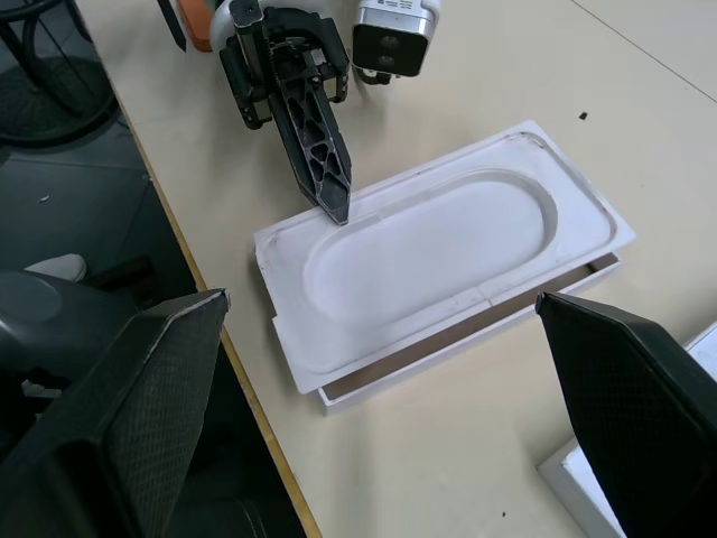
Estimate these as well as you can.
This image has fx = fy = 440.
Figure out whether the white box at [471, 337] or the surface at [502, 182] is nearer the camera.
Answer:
the white box at [471, 337]
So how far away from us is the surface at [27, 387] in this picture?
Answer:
~0.370 metres
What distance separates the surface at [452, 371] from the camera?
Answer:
~0.207 metres
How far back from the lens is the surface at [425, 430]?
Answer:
~0.202 metres
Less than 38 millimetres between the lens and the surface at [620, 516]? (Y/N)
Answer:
N
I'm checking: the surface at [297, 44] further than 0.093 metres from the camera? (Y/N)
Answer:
Y
